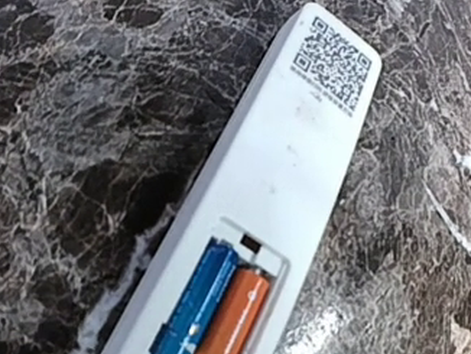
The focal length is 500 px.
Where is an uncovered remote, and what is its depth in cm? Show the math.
Pixel: (288, 156)
Opposite edges: (180, 209), (304, 277)
Size in pixels = sqrt((304 - 180)**2 + (277 - 209)**2) = 141 px
True size ~ 3.8 cm
Depth = focal length * true size / size in pixels = 500 * 3.8 / 141 = 13.5 cm
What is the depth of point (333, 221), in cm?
16.1
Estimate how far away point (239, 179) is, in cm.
12.6
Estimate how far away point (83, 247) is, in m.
0.129
